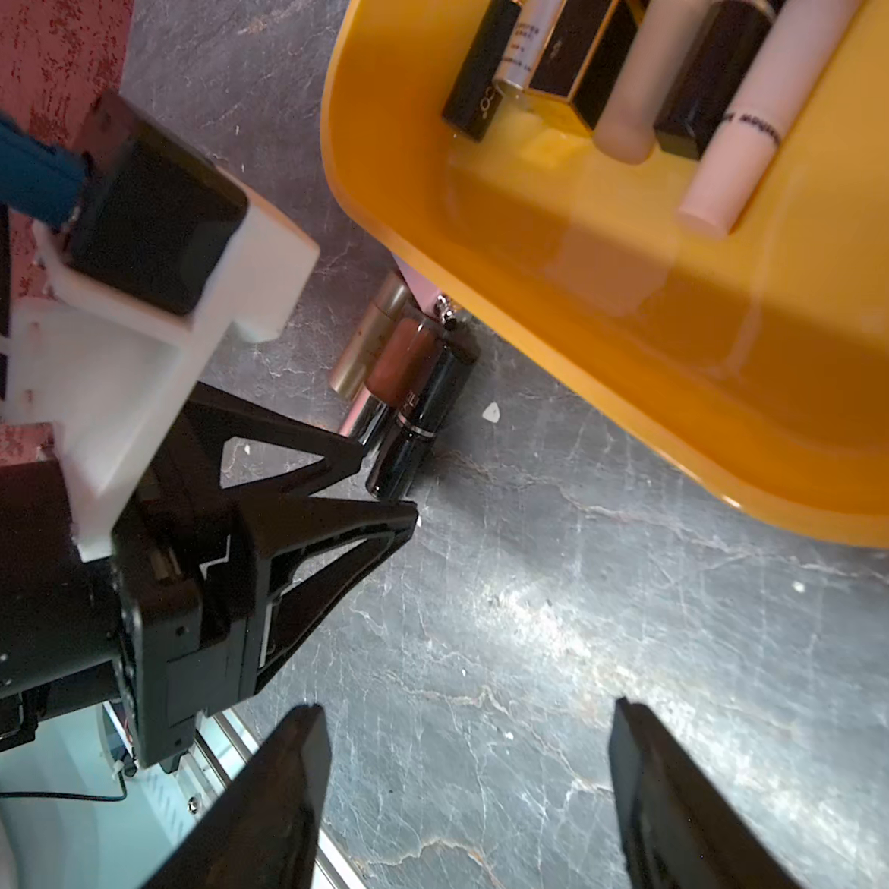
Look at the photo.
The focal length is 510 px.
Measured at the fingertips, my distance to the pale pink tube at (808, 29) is 0.195 metres.
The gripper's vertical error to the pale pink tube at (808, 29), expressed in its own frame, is 0.122 metres up.
